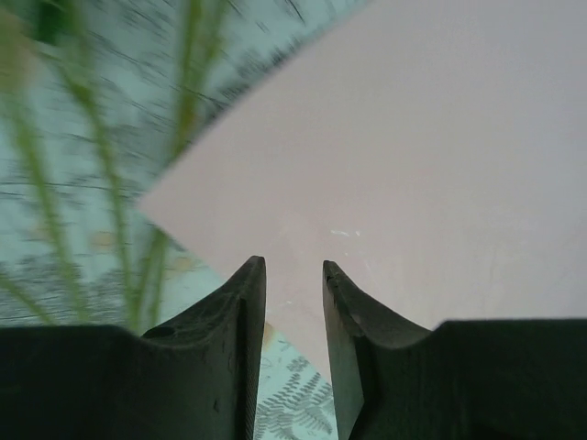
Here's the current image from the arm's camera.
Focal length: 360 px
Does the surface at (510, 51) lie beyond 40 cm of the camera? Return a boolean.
false
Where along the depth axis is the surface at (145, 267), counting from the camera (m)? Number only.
0.221
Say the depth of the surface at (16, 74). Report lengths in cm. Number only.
16.2
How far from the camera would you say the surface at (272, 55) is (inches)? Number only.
7.4
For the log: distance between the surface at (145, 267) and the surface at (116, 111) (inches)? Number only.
3.7
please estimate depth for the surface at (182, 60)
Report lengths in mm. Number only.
178
